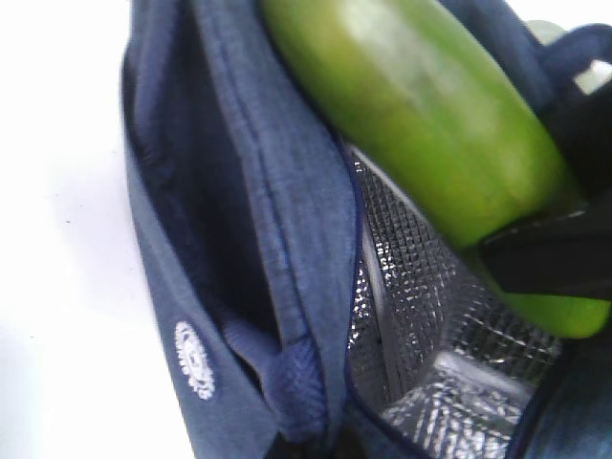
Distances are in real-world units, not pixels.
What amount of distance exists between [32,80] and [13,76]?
0.01 m

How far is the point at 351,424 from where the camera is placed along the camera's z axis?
0.11m

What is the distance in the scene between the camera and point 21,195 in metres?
0.27

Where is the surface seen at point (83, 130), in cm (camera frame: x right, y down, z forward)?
(-13.2, -5.0, 28.1)

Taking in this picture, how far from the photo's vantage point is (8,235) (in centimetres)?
26.0

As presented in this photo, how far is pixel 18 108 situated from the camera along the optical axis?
0.912 ft

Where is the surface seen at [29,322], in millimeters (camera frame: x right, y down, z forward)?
(-147, 58, 252)

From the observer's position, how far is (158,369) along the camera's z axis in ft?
0.84

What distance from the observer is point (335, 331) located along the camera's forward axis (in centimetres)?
11.1

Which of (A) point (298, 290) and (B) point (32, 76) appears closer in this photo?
(A) point (298, 290)

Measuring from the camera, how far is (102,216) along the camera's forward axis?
0.27 meters

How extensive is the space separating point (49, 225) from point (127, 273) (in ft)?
0.17

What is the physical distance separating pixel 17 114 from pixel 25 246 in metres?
0.08

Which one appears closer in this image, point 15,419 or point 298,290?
point 298,290

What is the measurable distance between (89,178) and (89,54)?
80 mm

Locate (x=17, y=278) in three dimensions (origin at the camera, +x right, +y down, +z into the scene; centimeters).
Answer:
(-15.5, 3.5, 25.6)

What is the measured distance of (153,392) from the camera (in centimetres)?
25.4

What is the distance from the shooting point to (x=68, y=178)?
0.27 metres

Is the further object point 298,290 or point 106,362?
point 106,362

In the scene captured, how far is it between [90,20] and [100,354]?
8.01 inches
